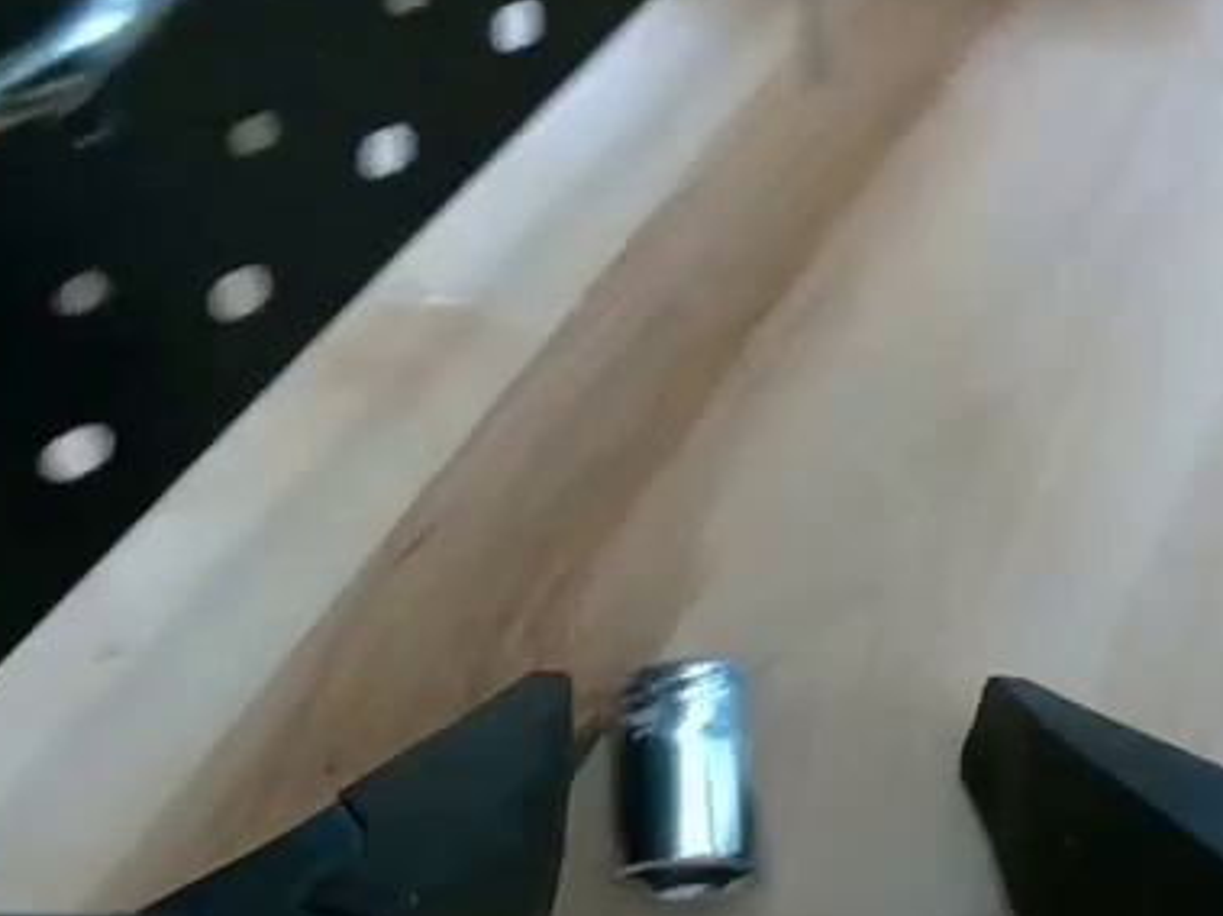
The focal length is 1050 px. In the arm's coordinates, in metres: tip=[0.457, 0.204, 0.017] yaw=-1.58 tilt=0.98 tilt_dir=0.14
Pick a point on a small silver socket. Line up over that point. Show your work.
Small silver socket: at (685, 775)
Spot straight below the gripper: (785, 731)
Offset right in the picture ≈ -0.010 m
Offset up in the picture ≈ -0.007 m
Picture right, in the arm's axes = (cos(yaw), sin(yaw)) = (cos(-1.58), sin(-1.58)) = (-0.009, -1.000)
Picture up, in the arm's axes = (-sin(yaw), cos(yaw)) = (1.000, -0.009)
Move = offset right × picture right + offset up × picture up = -0.010 × (-0.009, -1.000) + (-0.007) × (1.000, -0.009) = (-0.007, 0.010) m
Target = tip + move = (0.457, 0.204) + (-0.007, 0.010) = (0.450, 0.214) m
Distance to move = √((-0.007)² + 0.010²) = 0.012 m
Lined up before moving (within 0.02 m)? 0.012 < 0.02, so yes
